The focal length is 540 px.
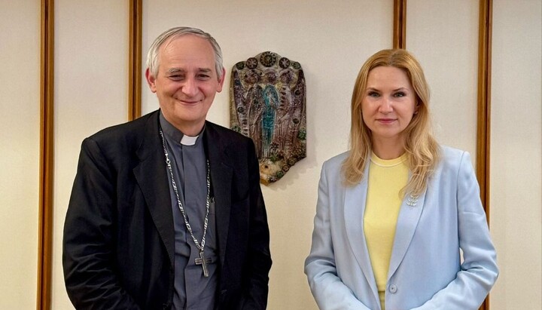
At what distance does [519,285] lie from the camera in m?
2.68

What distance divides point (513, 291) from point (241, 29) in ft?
6.06

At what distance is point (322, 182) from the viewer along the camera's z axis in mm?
2094

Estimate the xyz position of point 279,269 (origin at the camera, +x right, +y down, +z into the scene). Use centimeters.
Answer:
(4, 56, 267)

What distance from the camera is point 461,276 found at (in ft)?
6.15

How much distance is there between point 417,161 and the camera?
1.91 m

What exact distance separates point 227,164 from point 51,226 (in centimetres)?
111

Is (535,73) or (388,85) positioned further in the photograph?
(535,73)

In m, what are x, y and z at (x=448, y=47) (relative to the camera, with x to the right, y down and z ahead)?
(0.86, -0.52, 2.64)

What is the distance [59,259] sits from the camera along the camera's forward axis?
2576 mm

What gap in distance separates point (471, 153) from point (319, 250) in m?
1.06

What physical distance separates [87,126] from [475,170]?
6.16 feet

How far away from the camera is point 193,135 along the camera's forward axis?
1892 millimetres

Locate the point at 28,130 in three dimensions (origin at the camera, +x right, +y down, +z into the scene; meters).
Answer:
(-1.14, -0.11, 2.54)

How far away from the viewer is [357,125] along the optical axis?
2049mm

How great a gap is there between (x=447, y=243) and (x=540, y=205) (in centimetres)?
106

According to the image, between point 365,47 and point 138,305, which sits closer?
point 138,305

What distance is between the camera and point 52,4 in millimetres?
2518

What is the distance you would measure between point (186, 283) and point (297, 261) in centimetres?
98

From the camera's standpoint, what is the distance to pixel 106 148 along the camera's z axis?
1778mm

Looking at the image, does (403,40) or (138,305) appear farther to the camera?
(403,40)
